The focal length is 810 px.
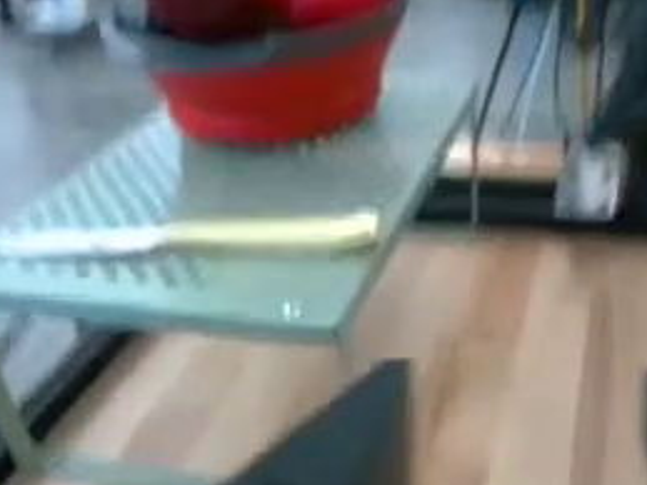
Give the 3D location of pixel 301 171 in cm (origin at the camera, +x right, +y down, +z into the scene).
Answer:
(-1.1, -4.2, 48.8)

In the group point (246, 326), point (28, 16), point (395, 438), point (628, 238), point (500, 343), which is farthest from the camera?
point (28, 16)

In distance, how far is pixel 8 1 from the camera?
448.5 centimetres

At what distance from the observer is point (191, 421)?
1.694 ft

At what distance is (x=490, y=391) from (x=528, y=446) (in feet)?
0.17

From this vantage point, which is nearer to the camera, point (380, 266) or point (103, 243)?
point (380, 266)

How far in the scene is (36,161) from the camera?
3.18 metres

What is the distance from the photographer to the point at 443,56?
12.172 ft

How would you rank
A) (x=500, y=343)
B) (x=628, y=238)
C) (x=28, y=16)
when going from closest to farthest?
(x=500, y=343), (x=628, y=238), (x=28, y=16)

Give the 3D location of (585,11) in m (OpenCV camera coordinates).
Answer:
(0.372, -0.328, 1.106)

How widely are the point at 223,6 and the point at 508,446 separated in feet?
0.95

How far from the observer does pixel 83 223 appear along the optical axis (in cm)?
46.4

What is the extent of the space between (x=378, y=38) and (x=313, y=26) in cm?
4.2

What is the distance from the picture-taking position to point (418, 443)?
1.540ft

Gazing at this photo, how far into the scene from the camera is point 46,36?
14.676ft

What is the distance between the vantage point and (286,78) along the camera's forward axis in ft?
1.55

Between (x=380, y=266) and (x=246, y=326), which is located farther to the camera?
(x=380, y=266)

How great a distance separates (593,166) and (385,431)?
0.66m

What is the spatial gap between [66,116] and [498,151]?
302.0 centimetres

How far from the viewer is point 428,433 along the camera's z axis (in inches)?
18.66

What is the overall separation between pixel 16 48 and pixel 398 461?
4.70m

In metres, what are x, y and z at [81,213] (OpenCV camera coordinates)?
(-0.131, -0.016, 0.477)

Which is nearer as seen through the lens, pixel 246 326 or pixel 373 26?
pixel 246 326
